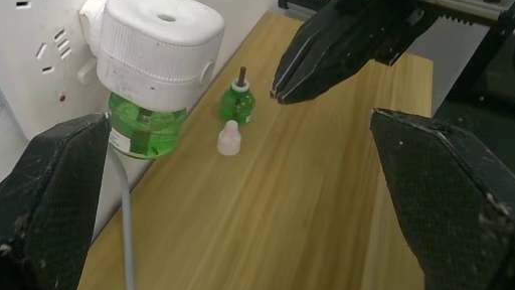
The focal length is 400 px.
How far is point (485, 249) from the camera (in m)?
0.062
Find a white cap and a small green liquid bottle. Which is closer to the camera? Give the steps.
White cap: at (229, 141), depth ≈ 45.4 cm
Small green liquid bottle: at (144, 133), depth ≈ 19.9 cm
Comparison: 19.9 < 45.4
Closer: small green liquid bottle
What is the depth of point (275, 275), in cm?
36.0
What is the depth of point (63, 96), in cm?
21.7
